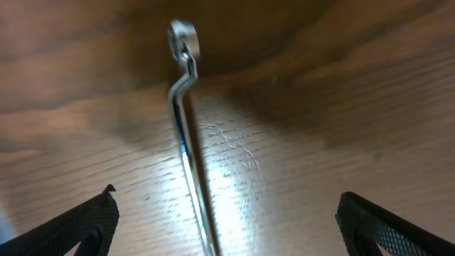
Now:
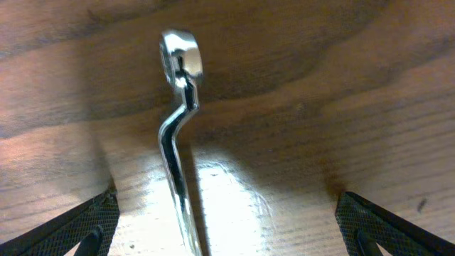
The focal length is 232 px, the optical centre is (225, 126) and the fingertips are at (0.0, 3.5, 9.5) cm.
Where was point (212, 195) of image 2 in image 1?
[211, 152]
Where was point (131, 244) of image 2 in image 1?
[146, 197]
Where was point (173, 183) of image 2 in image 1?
[180, 142]
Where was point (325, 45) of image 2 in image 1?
[291, 31]
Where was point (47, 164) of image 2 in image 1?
[82, 130]
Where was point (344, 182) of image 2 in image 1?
[315, 139]
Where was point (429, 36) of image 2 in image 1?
[368, 22]
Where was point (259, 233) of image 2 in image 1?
[249, 184]
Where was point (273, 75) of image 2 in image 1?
[253, 54]
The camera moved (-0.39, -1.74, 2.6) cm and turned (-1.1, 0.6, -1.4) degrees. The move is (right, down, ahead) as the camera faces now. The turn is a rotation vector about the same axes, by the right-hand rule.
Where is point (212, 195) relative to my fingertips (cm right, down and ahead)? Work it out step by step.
In image 1: (211, 152)
Lens distortion: small
Without the rotation = (211, 152) rotated by (1.1, -0.6, 1.4) degrees = (208, 147)
Parallax in y = 147 − 195 = -48 px
Pixels from centre = 147 − 126 = 21 px
Depth = (focal length × move down − pixels from centre × move ahead) ÷ parallax = (232 × (-1.74) − 21 × 2.6) ÷ (-48) = (-403.68 − 54.6) ÷ (-48) = -458.28 ÷ (-48) = 9.5 cm
Right of the camera = (x − centre x) × depth ÷ focal length = (212 − 225) × 9.5 ÷ 232 = -0.5 cm
Down from the camera = (y − centre y) × depth ÷ focal length = (195 − 126) × 9.5 ÷ 232 = 2.8 cm
Offset = (right, down, depth) − fingertips = (-0.5, 2.8, 9.5) − (0.0, 3.5, 9.5) = (-0.5, -0.7, 0.0) cm
Would the fingertips close on that exact spot? yes
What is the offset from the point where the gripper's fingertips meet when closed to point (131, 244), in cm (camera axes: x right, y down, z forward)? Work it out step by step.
In image 1: (146, 197)
Lens distortion: small
Without the rotation = (146, 197) rotated by (1.1, -0.6, 1.4) degrees = (142, 190)
Parallax in y = 190 − 244 = -54 px
Pixels from centre = 190 − 126 = 64 px
Depth = (focal length × move down − pixels from centre × move ahead) ÷ parallax = (232 × (-1.74) − 64 × 2.6) ÷ (-54) = (-403.68 − 166.4) ÷ (-54) = -570.08 ÷ (-54) = 10.6 cm
Right of the camera = (x − centre x) × depth ÷ focal length = (131 − 225) × 10.6 ÷ 232 = -4.3 cm
Down from the camera = (y − centre y) × depth ÷ focal length = (244 − 126) × 10.6 ÷ 232 = 5.4 cm
Offset = (right, down, depth) − fingertips = (-4.3, 5.4, 10.6) − (0.0, 3.5, 9.5) = (-4.3, 1.9, 1.1) cm
Would the fingertips close on that exact spot? no
